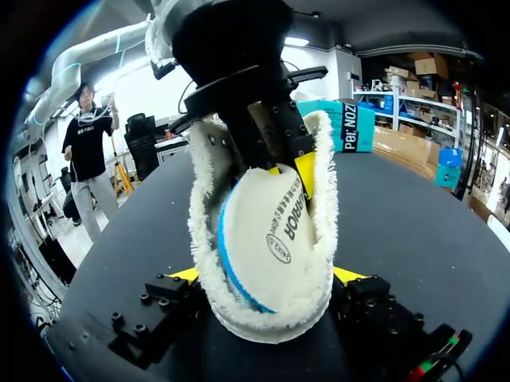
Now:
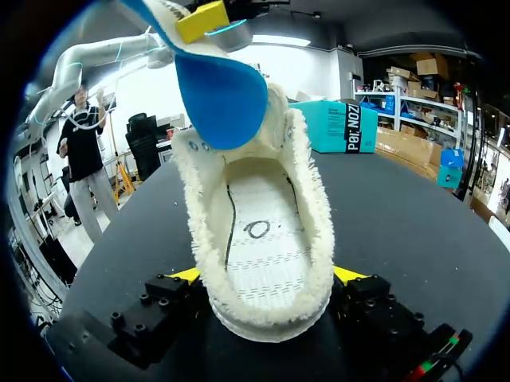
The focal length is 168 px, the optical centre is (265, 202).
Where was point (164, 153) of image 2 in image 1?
[163, 154]
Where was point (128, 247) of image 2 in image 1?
[127, 247]
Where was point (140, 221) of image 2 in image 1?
[139, 222]
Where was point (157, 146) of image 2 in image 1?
[156, 146]
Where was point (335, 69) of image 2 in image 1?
[334, 69]
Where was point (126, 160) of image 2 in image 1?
[124, 160]
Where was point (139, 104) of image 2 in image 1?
[138, 104]
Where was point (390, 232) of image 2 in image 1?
[386, 232]
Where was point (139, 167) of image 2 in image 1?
[137, 167]
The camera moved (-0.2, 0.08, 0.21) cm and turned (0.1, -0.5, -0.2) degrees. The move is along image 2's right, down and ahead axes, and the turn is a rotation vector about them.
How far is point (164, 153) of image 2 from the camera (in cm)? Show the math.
Same point in image 1: (163, 154)
Lens distortion: too large to triangulate
Estimated depth ≈ 120.8 cm
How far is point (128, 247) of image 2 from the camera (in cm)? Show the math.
Same point in image 1: (127, 247)
Lens distortion: too large to triangulate
Estimated depth ≈ 14.0 cm
